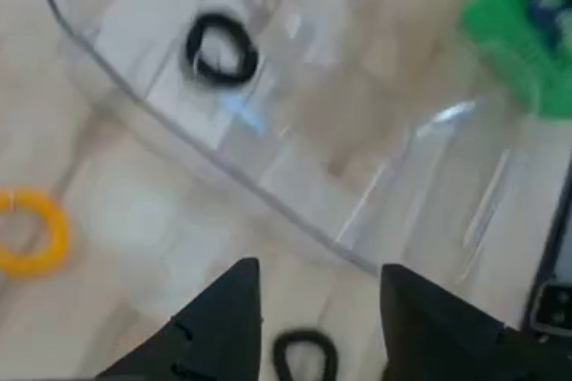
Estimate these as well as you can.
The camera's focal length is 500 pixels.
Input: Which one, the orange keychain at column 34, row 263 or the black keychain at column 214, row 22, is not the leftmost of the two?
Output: the black keychain
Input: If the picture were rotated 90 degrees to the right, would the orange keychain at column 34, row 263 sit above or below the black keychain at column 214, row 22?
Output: above
